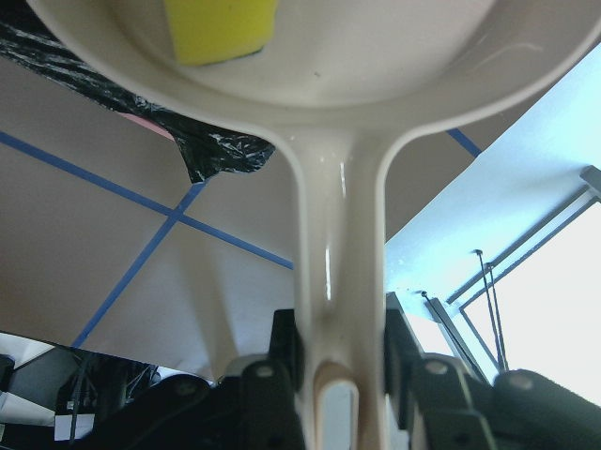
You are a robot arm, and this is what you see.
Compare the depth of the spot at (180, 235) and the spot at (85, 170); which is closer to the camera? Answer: the spot at (85, 170)
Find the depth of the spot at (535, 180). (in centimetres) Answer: 151.3 cm
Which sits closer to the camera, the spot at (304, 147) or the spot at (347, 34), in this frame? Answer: the spot at (304, 147)
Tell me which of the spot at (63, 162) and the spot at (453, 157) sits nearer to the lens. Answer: the spot at (63, 162)
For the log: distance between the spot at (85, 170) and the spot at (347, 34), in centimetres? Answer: 30.1 cm
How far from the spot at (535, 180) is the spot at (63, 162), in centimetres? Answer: 151.2 cm
